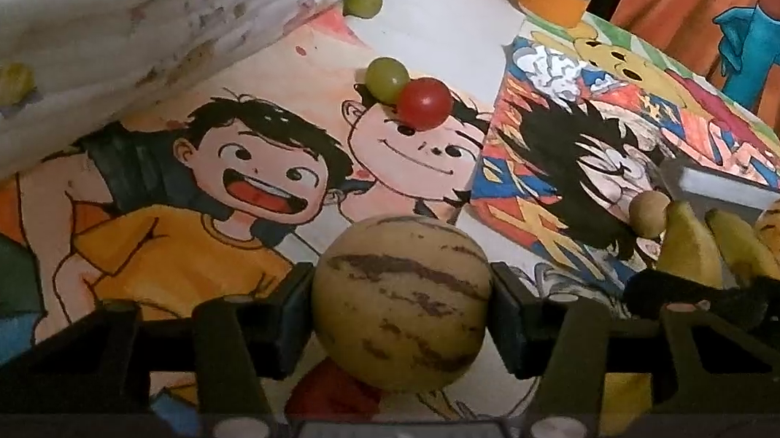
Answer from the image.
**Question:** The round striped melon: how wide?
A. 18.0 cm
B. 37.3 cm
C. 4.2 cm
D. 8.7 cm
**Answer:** C

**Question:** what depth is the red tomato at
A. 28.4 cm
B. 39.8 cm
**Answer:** A

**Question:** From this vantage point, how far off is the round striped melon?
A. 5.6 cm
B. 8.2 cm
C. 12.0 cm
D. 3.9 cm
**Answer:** C

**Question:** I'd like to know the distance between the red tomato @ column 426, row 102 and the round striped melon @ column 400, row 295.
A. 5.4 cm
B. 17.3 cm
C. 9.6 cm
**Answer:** B

